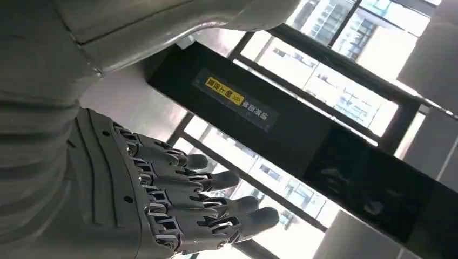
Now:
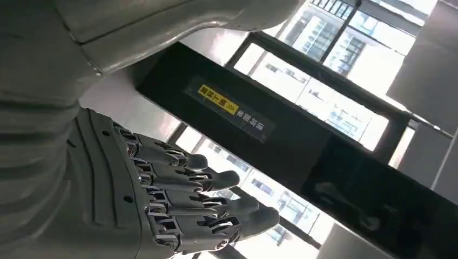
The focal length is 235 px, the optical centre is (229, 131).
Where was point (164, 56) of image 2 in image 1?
[172, 50]
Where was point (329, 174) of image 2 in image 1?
[331, 162]
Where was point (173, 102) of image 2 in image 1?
[181, 94]
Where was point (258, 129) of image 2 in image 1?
[262, 118]
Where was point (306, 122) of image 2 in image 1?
[309, 112]
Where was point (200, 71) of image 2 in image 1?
[207, 63]
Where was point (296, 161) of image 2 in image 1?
[300, 149]
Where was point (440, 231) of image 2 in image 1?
[436, 215]
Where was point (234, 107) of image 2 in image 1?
[240, 98]
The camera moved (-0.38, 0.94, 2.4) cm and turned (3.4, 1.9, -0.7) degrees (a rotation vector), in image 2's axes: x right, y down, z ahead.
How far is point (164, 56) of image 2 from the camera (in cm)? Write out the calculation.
In image 1: (172, 50)
Lens distortion: small
Without the rotation = (172, 50) rotated by (-3.4, -1.9, 0.7) degrees = (166, 64)
Disparity in y = 64 − 56 = 8 px, too small to triangulate
Estimated depth ≈ 53.9 cm
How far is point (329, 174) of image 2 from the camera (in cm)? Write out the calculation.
In image 1: (331, 162)
Lens distortion: small
Without the rotation = (331, 162) rotated by (-3.4, -1.9, 0.7) degrees = (322, 177)
Disparity in x = 322 − 329 = -7 px, too small to triangulate
Estimated depth ≈ 45.7 cm
